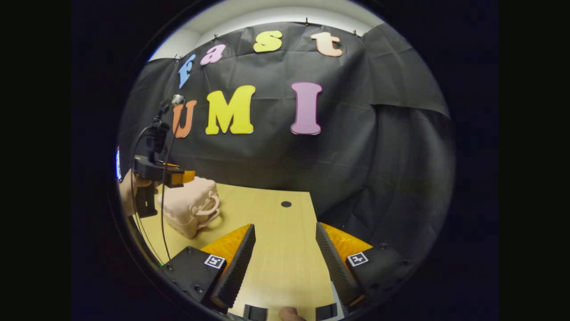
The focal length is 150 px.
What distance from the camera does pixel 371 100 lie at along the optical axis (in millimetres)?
666

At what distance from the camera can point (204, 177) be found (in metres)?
0.898

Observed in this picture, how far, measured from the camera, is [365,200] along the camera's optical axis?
2.649 ft

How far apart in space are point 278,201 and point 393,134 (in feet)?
2.522

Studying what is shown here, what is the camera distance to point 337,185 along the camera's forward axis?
805 millimetres

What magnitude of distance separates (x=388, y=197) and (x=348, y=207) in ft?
1.012

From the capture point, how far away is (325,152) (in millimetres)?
754

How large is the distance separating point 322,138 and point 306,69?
1.585 ft

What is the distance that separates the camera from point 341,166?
0.768 meters

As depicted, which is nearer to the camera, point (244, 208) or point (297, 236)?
point (297, 236)

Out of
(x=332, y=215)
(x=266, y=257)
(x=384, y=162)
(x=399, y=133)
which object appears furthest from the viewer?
(x=332, y=215)

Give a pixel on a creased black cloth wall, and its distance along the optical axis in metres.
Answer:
[356, 156], 0.739 metres

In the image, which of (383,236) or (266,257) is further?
(383,236)

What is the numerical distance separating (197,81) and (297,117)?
84.1 centimetres

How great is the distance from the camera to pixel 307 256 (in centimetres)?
37.8

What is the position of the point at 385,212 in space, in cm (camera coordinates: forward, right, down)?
(64.0, 58.7, 32.8)

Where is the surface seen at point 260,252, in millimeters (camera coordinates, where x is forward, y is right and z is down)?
(389, -88, 343)

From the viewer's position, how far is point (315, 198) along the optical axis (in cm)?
84.1
